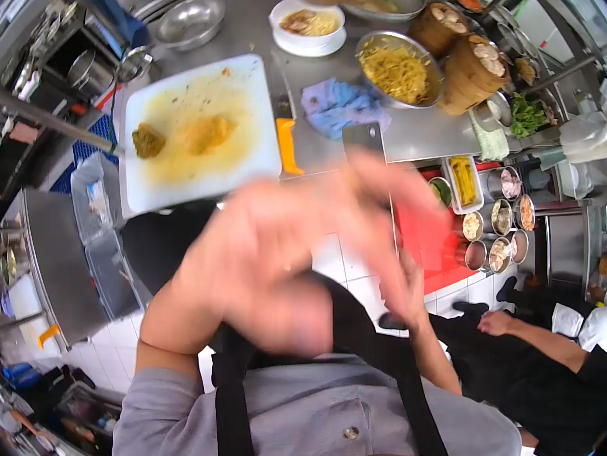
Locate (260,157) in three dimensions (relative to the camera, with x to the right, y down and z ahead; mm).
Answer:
(-93, -152, 505)

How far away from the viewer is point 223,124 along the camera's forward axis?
19.05 inches

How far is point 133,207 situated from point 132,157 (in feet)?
0.410

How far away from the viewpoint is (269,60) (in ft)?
1.701

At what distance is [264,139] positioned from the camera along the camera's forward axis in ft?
1.643

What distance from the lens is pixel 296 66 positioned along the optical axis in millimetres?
527

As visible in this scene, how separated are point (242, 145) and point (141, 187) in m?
0.268

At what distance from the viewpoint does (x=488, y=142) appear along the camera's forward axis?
21.57 inches

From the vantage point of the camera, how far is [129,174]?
481 mm

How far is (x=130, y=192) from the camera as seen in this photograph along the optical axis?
484mm

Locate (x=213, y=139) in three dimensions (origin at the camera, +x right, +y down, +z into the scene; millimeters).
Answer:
(-198, -193, 484)

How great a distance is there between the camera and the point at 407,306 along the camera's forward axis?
37.0cm

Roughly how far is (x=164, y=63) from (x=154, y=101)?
0.532 ft

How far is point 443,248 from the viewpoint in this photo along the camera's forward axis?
2.900 ft

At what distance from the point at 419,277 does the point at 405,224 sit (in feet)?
1.793

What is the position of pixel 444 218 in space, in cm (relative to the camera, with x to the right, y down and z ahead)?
(57.1, -3.2, 86.5)
